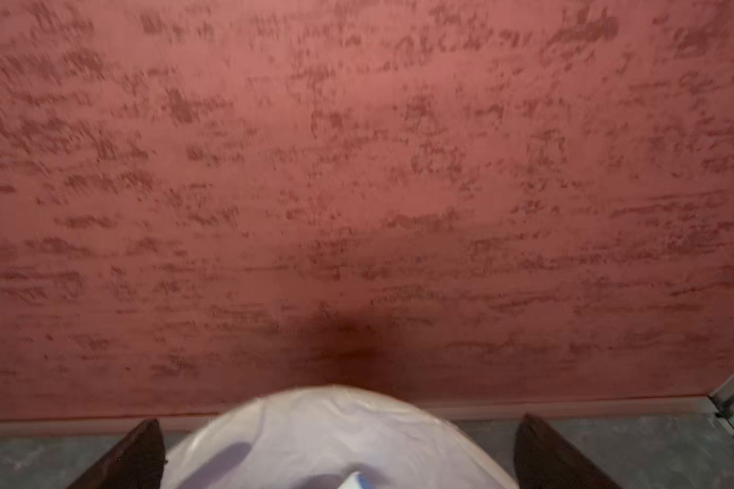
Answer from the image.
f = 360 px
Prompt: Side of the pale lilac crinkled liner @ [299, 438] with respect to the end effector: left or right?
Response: Left, as far as I can tell.

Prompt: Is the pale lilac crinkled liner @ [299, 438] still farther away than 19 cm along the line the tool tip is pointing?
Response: nope

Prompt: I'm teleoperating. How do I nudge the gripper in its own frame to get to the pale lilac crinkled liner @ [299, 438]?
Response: You'd move 2.3 cm to the left, 15.4 cm down and 10.9 cm forward.

